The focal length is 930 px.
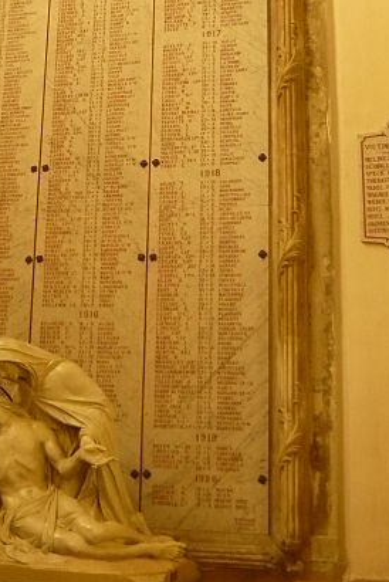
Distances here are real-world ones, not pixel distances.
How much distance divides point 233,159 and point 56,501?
1925mm

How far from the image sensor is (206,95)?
4.90 m

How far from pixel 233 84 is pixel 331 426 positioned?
1.83m

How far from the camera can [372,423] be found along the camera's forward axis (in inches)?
167

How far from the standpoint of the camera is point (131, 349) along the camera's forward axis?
478 cm

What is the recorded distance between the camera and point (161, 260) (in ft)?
15.8

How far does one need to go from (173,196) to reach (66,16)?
129cm

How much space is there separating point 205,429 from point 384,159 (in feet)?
5.13

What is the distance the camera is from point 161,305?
4.77 metres

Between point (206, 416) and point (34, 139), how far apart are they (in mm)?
1798

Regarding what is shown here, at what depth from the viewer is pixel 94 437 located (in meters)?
4.16

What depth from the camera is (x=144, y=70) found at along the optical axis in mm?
4995

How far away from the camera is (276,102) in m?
4.78

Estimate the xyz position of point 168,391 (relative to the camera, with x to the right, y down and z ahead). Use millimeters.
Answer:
(-133, 497, 4700)

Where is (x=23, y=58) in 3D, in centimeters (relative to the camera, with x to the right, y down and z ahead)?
(-99, -134, 520)

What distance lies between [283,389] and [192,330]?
21.8 inches

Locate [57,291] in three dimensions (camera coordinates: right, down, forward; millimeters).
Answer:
(-730, 3, 4922)

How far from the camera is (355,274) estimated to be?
4347 mm
